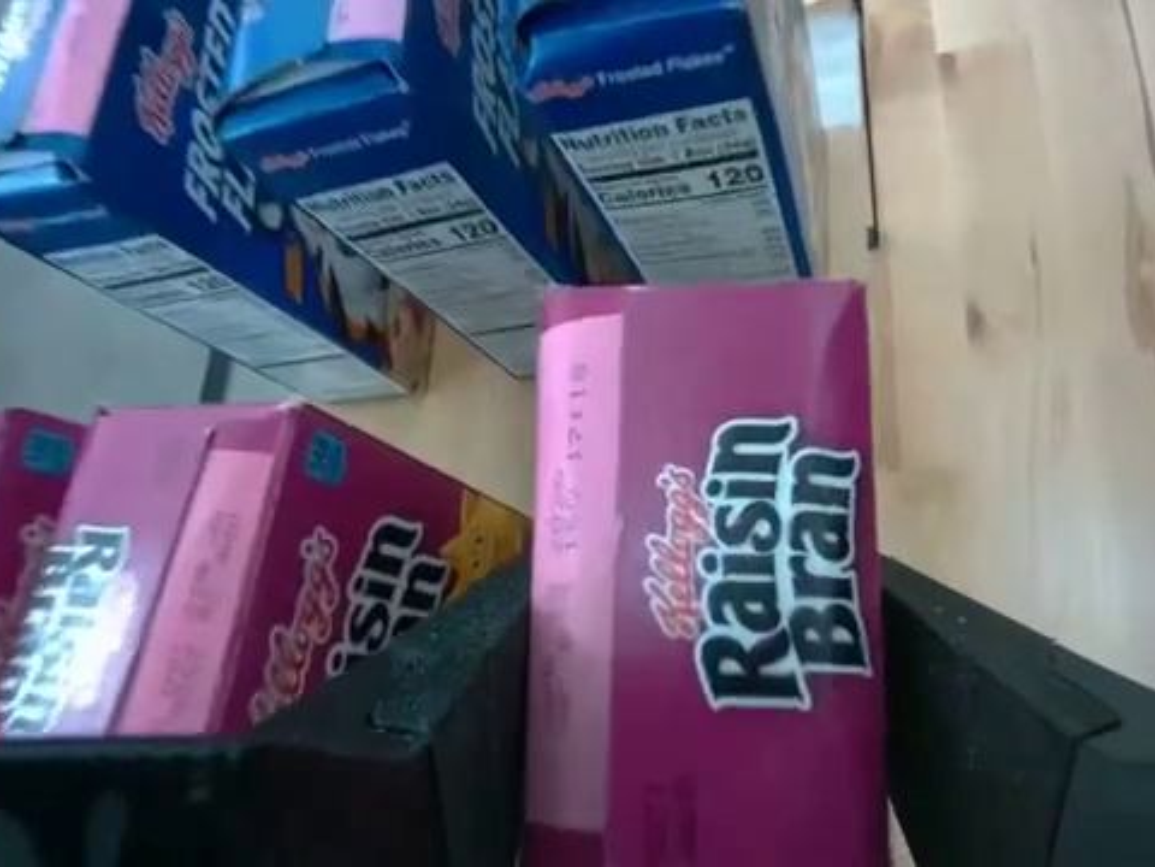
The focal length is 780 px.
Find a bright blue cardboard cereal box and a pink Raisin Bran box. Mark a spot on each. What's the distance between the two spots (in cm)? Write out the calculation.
Bright blue cardboard cereal box: at (665, 83), depth ≈ 12.5 cm
Pink Raisin Bran box: at (703, 745), depth ≈ 7.7 cm
Offset in the image plane ≈ 8.8 cm
Depth offset = 12.5 - 7.7 = 4.8 cm
Distance = sqrt(offset in the image plane^2 + depth offset^2) = sqrt(8.8^2 + 4.8^2) = 10.0 cm
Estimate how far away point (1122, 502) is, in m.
0.31
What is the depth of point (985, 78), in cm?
39.0
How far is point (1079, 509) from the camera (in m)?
0.32
